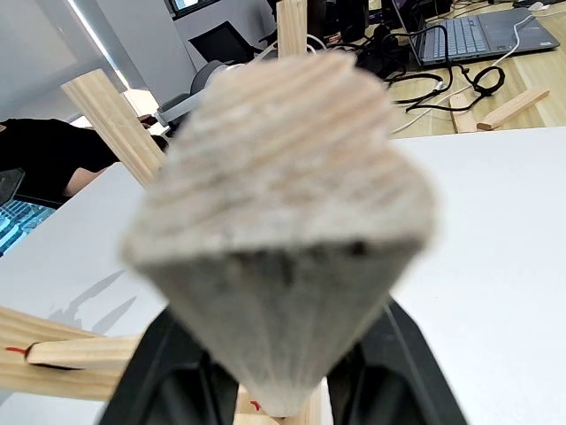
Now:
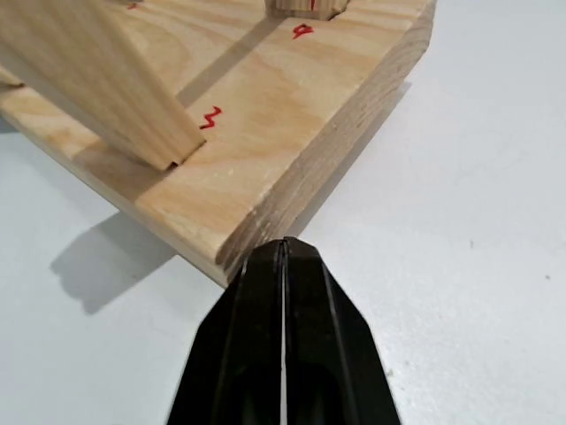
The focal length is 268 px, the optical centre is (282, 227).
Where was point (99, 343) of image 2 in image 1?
out of view
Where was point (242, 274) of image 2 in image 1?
on the gripper
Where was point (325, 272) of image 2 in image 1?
on the gripper
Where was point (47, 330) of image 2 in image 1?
out of view
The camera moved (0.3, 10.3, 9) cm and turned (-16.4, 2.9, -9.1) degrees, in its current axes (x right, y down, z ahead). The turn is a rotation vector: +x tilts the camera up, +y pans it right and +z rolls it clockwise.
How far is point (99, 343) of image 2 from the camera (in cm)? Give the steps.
In image 1: out of view, so can't triangulate
Depth ≈ 11.7 cm
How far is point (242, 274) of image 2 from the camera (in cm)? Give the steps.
In image 1: it moves with the camera, so can't triangulate
Depth ≈ 7.4 cm
